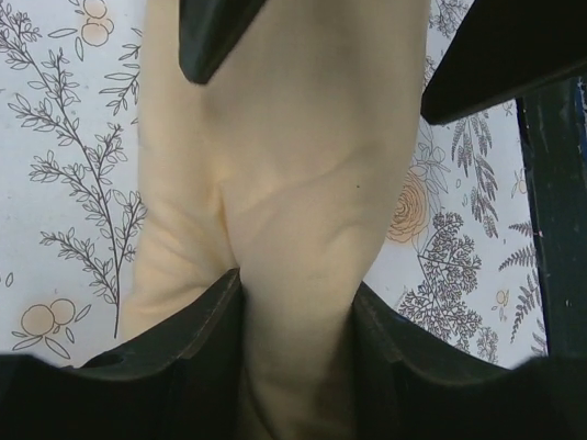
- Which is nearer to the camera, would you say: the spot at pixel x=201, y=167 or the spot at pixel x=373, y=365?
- The spot at pixel x=373, y=365.
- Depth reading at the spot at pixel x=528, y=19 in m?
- 0.125 m.
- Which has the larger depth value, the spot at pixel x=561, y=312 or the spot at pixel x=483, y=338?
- The spot at pixel x=561, y=312.
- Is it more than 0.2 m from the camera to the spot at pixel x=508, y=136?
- Yes.
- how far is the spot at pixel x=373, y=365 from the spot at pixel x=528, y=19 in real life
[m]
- 0.109 m.
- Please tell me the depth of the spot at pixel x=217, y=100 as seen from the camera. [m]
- 0.143 m.
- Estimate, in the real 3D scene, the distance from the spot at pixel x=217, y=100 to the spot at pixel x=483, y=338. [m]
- 0.194 m.
